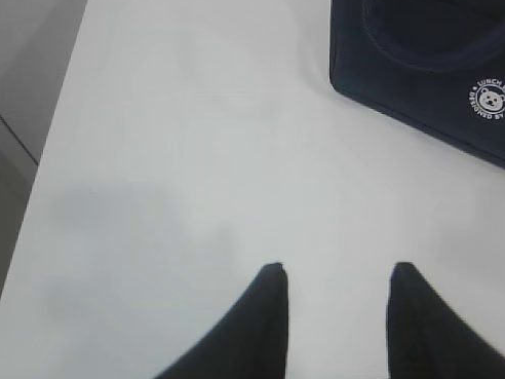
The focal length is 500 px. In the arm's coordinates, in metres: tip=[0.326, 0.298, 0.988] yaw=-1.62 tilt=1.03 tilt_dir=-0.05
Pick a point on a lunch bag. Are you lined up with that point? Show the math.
Lunch bag: at (482, 48)
Where the gripper would land if lowered vertically: below the image
Gap right in the image ≈ 0.103 m
Gap up in the image ≈ 0.232 m
Image right, in the arm's axes = (cos(yaw), sin(yaw)) = (cos(-1.62), sin(-1.62)) = (-0.049, -0.999)
Image up, in the arm's axes = (-sin(yaw), cos(yaw)) = (0.999, -0.049)
Move = gap right · image right + gap up · image up = 0.103 · (-0.049, -0.999) + 0.232 · (0.999, -0.049) = (0.227, -0.114) m
Target = tip + move = (0.326, 0.298) + (0.227, -0.114) = (0.553, 0.184) m
Length of the move = √(0.227² + (-0.114)²) = 0.254 m
Lined up (within 0.02 m)? 0.254 ≥ 0.02, so no
